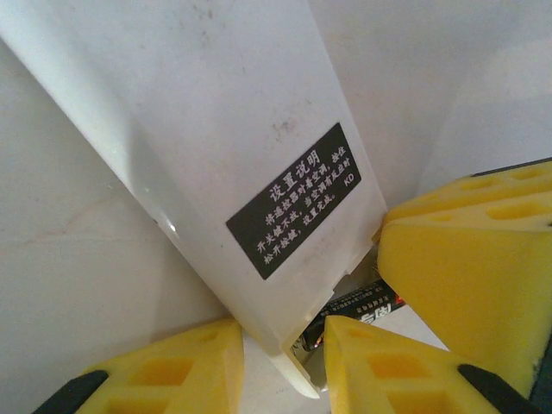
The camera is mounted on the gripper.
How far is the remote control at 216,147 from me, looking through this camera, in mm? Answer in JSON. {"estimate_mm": 63}
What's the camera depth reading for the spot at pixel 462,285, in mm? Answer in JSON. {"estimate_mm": 67}
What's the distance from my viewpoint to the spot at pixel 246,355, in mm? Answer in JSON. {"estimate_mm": 95}
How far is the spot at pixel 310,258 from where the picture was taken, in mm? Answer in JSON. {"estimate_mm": 80}
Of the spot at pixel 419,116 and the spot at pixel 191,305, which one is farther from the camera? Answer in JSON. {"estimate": "spot at pixel 419,116"}
